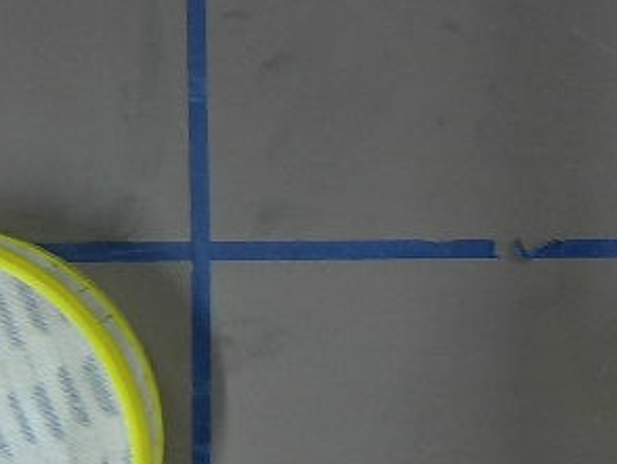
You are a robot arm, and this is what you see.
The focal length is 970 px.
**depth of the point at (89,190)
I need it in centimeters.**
About 50.2cm.

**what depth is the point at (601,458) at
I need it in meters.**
Close to 0.516m.

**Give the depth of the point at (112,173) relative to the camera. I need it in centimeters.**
That's 50.2cm.

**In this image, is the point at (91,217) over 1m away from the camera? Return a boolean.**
false

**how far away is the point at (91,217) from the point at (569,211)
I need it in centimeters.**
They're about 24.9cm apart.

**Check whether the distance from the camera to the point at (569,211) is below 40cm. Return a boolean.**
false

